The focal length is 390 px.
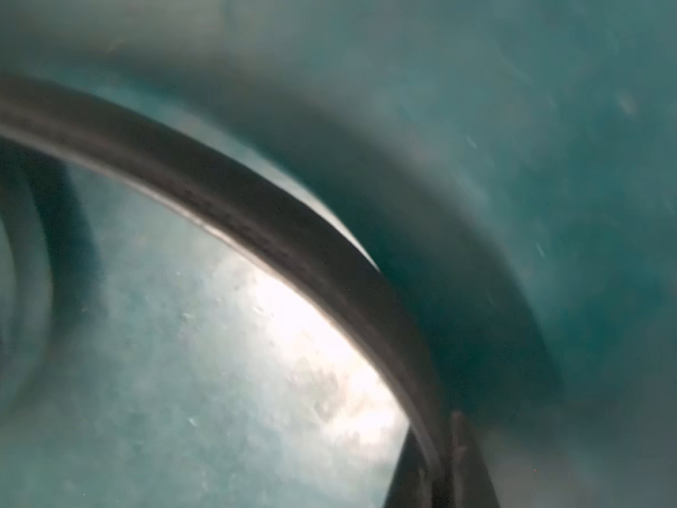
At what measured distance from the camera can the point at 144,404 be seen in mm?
137

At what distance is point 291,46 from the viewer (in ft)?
0.321

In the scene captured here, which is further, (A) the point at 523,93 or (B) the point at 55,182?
(B) the point at 55,182

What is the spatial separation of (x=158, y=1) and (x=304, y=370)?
0.099m

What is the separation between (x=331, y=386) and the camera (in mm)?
118

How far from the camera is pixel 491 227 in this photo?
0.093m

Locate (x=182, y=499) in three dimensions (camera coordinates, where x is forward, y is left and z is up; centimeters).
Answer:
(14.0, 4.6, -7.0)

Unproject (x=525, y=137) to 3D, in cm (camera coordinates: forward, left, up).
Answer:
(8.5, -4.5, 2.6)

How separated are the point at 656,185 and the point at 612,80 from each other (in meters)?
0.025

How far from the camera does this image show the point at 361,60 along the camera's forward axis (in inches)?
3.66

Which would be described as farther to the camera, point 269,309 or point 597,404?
point 269,309

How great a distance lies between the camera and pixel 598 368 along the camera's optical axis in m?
0.089

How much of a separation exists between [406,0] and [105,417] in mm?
144

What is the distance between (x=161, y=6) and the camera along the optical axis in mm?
107

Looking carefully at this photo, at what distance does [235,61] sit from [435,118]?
0.171ft

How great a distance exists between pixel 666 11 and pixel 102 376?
0.584 feet

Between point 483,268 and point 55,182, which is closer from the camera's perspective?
point 483,268

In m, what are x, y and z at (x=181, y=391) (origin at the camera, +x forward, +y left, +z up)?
(0.132, 0.044, -0.037)

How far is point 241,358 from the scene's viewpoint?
0.123m

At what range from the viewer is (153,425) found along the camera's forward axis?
13.8 centimetres

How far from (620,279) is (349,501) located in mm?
96
